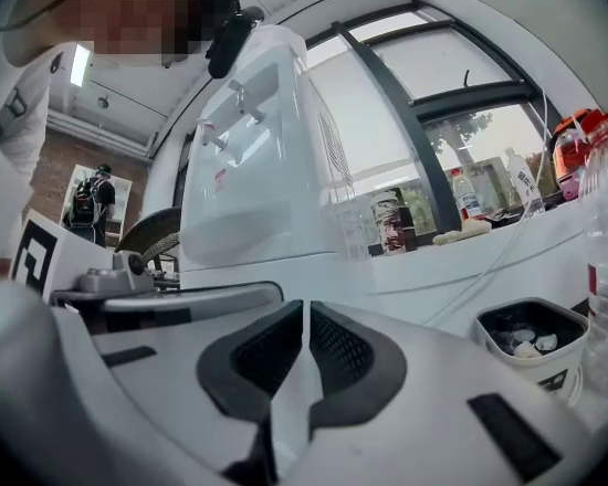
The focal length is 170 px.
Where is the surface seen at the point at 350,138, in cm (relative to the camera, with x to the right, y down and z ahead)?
(26.2, -57.8, 79.8)

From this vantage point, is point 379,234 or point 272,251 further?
point 379,234

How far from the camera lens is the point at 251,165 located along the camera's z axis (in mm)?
242

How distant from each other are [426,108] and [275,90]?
2.689 ft

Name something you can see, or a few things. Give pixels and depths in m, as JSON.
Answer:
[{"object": "dispenser", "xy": [264, 165], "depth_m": 0.224}]

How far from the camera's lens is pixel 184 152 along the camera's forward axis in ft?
6.689

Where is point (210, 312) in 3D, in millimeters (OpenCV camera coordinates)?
(-46, 35, 76)

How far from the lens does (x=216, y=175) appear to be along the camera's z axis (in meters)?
0.297

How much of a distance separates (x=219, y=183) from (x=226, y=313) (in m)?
0.279

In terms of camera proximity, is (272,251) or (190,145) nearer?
(272,251)

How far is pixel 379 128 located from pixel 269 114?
0.772 metres

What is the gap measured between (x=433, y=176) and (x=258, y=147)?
2.337 feet

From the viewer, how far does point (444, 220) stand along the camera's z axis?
0.541 meters

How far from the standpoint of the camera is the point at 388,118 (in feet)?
2.254

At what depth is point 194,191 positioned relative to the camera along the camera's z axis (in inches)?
11.92

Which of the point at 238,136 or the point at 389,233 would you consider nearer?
the point at 238,136

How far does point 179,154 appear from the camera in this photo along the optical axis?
1995 mm

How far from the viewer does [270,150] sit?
22.2 cm
